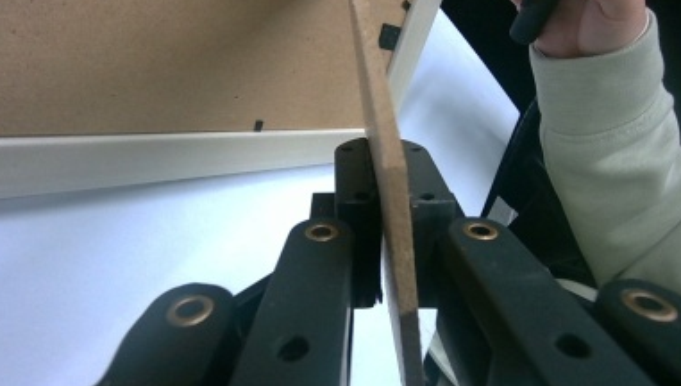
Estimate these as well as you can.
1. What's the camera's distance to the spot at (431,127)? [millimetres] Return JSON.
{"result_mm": 370}
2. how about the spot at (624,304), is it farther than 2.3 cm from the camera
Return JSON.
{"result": true}
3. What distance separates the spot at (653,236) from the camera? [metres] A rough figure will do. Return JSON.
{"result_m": 0.36}
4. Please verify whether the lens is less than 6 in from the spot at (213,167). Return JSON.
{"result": false}
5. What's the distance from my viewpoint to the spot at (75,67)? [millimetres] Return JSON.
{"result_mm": 135}
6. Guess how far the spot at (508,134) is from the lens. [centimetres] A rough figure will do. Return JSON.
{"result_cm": 48}
